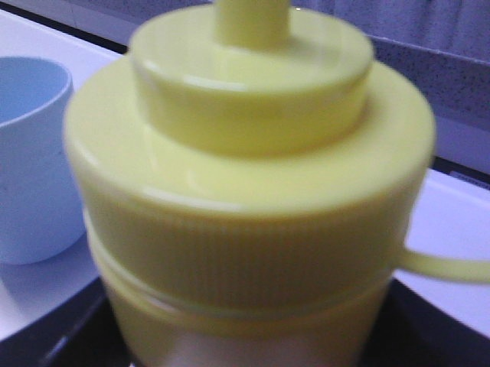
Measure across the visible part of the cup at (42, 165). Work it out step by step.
True size ≈ 9.8 cm
Endpoints: (42, 59), (42, 259)
Apparent size = 259 − 59 = 200 px
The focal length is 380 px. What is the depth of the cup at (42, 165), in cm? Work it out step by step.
Depth = focal length × true size ÷ apparent size = 380 × 9.8 ÷ 200 = 18.6 cm
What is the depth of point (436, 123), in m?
0.310
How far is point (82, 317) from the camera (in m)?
0.067
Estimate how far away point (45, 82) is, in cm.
18.7
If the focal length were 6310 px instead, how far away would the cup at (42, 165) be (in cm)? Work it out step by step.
Depth = focal length × true size ÷ apparent size = 6310 × 9.8 ÷ 200 = 309.2 cm
